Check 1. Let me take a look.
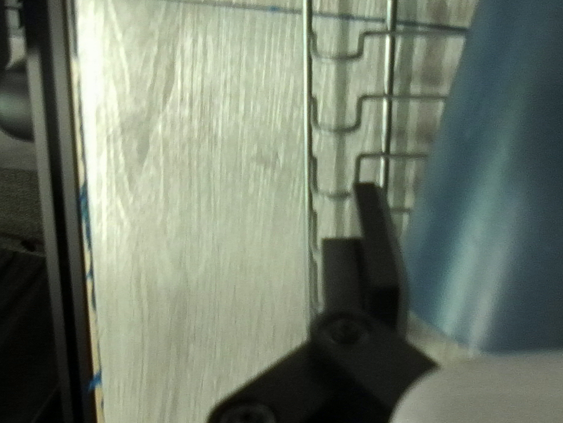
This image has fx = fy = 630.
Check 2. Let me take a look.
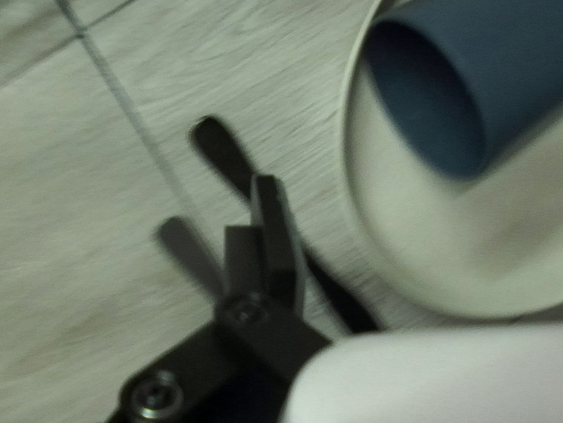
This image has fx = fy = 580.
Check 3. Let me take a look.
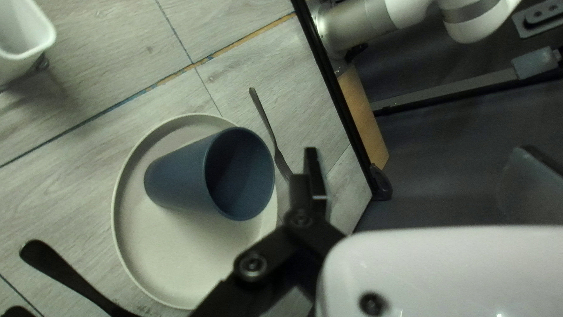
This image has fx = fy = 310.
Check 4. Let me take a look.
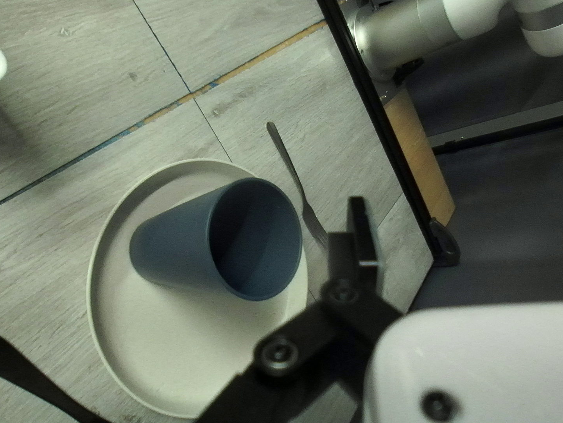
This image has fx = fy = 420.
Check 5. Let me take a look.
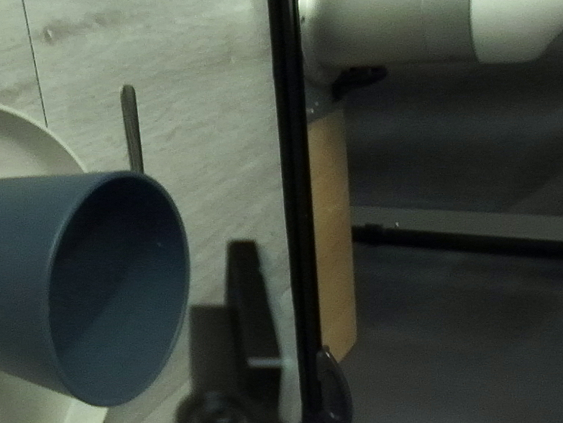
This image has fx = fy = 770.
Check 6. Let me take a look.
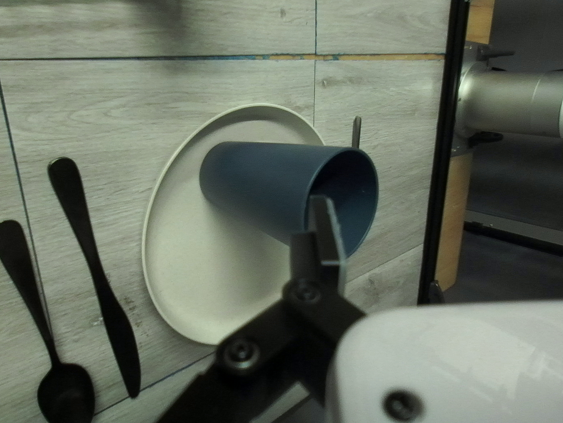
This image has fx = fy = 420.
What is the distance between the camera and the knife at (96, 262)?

35.0 cm.

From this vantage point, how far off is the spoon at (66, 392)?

34.2 cm.

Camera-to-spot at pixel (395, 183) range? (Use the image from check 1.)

30.3 cm.

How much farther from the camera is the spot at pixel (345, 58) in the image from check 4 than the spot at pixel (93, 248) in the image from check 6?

31.5 cm.

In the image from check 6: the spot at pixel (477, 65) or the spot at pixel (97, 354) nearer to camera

The spot at pixel (97, 354).

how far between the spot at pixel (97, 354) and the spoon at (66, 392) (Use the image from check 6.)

3.8 cm.

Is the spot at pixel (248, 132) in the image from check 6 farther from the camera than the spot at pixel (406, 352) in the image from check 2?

Yes.

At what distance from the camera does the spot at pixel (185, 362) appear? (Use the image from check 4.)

41.9 cm.

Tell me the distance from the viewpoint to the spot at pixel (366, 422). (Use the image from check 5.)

82.6 cm.

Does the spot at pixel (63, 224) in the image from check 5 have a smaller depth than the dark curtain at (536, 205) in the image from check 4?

Yes.

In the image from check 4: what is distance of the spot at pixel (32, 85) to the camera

36.1 cm.

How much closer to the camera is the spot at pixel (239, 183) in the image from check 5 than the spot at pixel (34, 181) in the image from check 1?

71.3 cm.

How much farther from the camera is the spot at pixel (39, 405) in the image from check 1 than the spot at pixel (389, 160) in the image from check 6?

42.4 cm.

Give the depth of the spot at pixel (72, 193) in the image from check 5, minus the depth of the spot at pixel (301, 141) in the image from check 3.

-35.1 cm.

